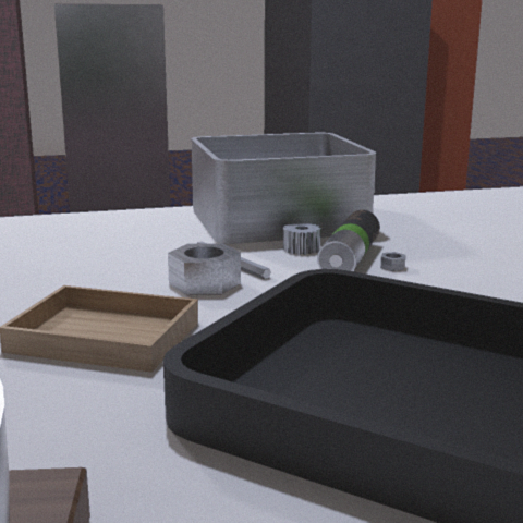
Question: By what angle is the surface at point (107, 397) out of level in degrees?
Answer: 0°

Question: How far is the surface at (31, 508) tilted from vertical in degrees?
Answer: 90°

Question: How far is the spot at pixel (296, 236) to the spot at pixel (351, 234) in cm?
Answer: 4 centimeters

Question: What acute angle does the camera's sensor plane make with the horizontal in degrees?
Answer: 72°

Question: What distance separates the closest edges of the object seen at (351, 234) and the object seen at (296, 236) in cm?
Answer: 1 centimeter

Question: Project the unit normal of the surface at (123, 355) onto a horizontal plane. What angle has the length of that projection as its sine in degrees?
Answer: 90°

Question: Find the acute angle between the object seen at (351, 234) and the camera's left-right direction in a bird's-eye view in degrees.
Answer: 71°

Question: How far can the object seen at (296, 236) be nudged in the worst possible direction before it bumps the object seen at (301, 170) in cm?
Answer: 1 centimeter

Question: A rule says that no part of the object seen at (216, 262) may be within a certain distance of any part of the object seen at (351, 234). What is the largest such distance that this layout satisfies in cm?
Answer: 4 centimeters

